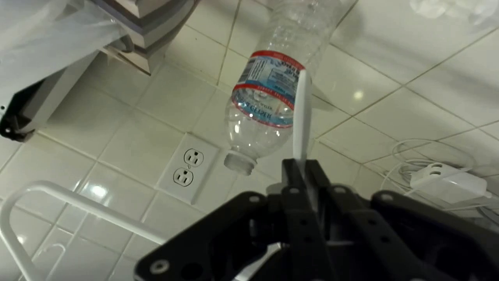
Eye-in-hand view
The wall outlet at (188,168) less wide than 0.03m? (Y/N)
N.
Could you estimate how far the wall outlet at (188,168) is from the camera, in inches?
19.7
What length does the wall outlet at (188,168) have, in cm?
11.0
